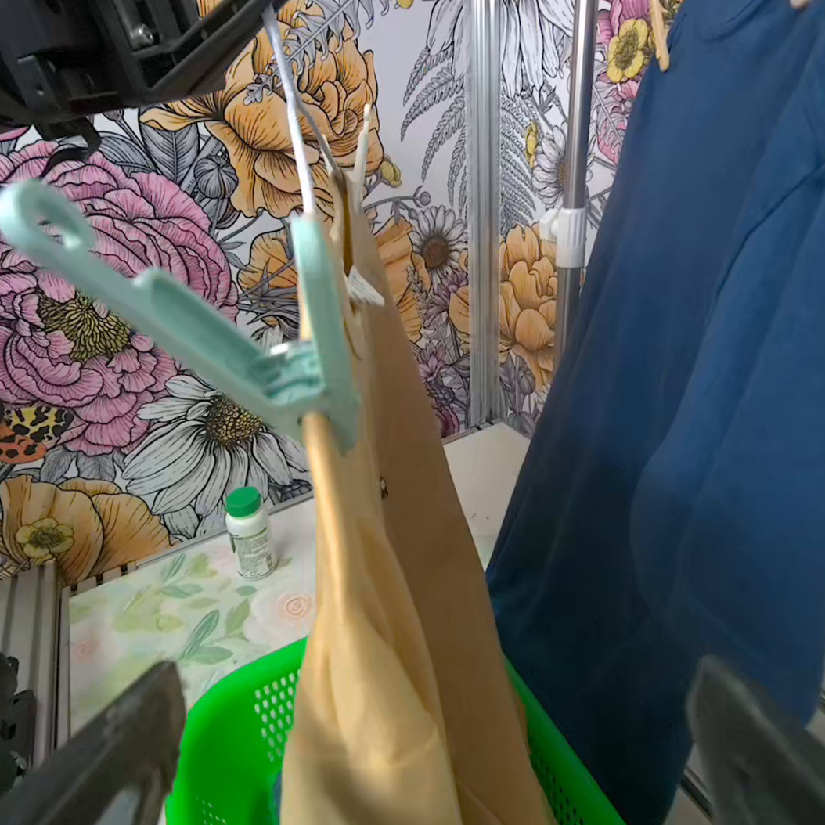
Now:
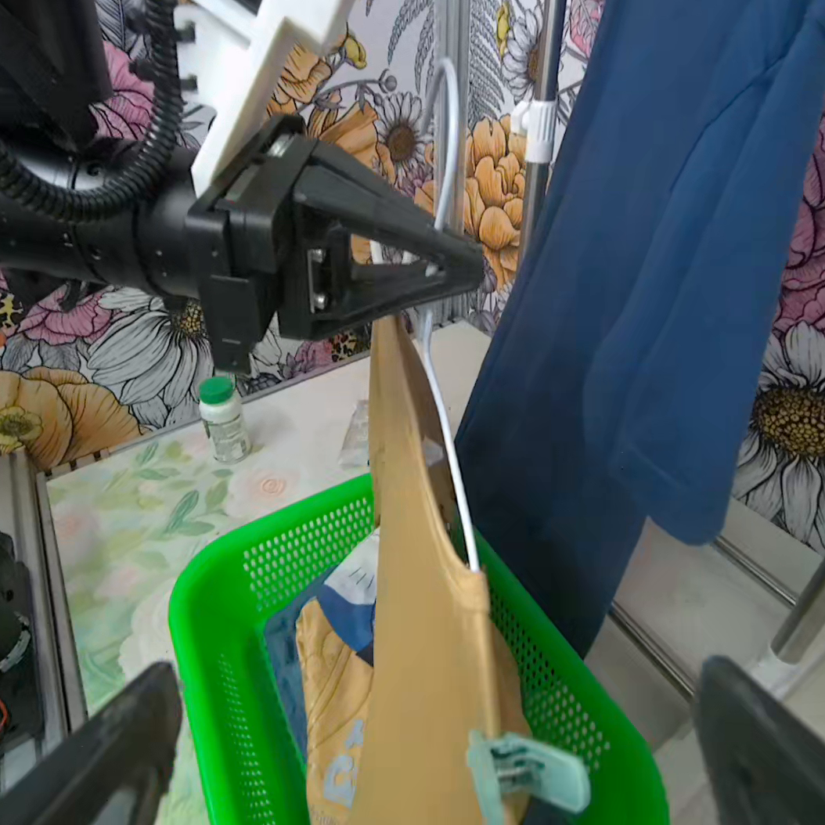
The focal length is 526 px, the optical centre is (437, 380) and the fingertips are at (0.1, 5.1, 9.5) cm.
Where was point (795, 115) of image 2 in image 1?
out of view
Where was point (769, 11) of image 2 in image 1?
[815, 106]
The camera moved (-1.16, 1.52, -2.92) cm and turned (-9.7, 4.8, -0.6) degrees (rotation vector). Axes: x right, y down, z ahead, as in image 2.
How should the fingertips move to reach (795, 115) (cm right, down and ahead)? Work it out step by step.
Same point in image 1: out of view, so can't triangulate
Estimated depth ~ 19.4 cm
Right of the camera ~ 13.2 cm
Down from the camera ~ -9.2 cm
From the fingertips = (right, down, depth) - fingertips = (13.2, -9.2, 19.4) - (0.1, 5.1, 9.5) = (13.1, -14.3, 9.9) cm
Between the fingers? no
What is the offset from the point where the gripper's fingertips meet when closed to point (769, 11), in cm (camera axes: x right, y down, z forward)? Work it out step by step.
Same point in image 1: (815, 106)
Lens distortion: small
With the camera's turn undone = (815, 106) rotated by (9.7, -4.8, 0.6) degrees = (791, 6)
Shift in x = 791 - 769 = 22 px
Pixels from centre = 791 - 437 = 354 px
Depth = (focal length * move right - pixels from centre * move ahead) / shift = (526 * (-1.16) - 354 * (-2.92)) / 22 = (-610.16 - (-1033.68)) / 22 = 423.52 / 22 = 19.3 cm
Right of the camera ~ 12.2 cm
Down from the camera ~ -12.7 cm
From the fingertips = (right, down, depth) - fingertips = (12.2, -12.7, 19.3) - (0.1, 5.1, 9.5) = (12.1, -17.8, 9.8) cm
Between the fingers? no
